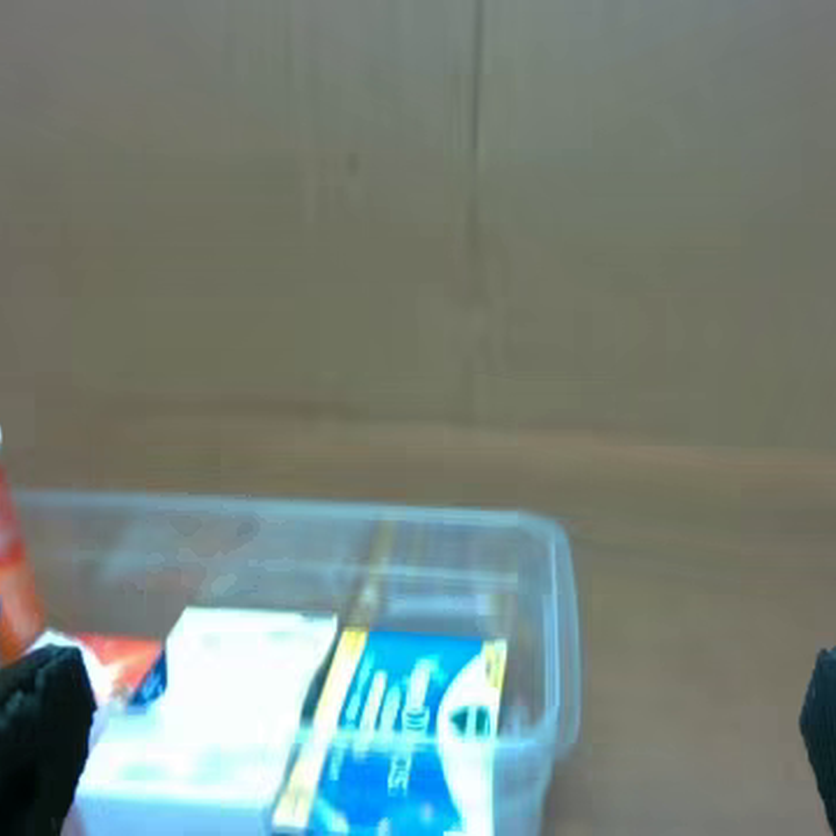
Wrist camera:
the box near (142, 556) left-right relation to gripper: left
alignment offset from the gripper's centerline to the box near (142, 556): left by 0.15 m / down by 0.15 m
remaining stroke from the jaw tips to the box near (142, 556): 0.24 m
